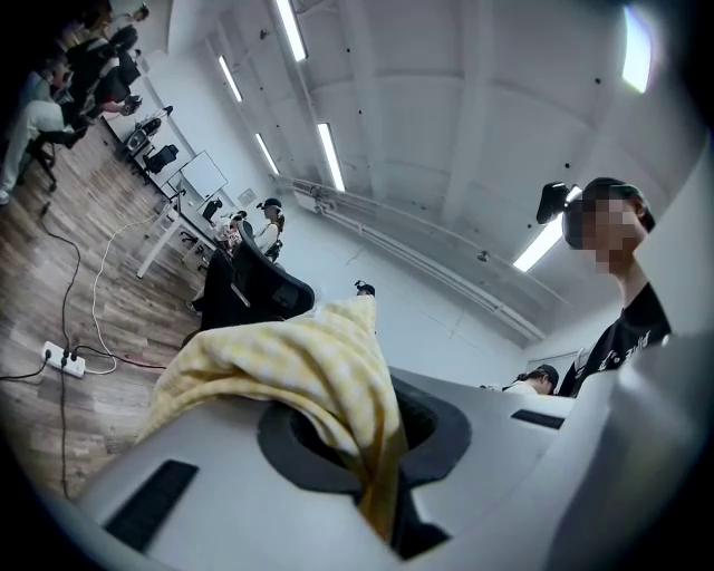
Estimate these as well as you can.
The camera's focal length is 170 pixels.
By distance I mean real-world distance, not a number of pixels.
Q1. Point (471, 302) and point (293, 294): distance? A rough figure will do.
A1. 3.3m

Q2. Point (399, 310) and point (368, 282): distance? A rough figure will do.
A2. 0.8m

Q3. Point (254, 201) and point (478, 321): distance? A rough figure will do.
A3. 6.9m

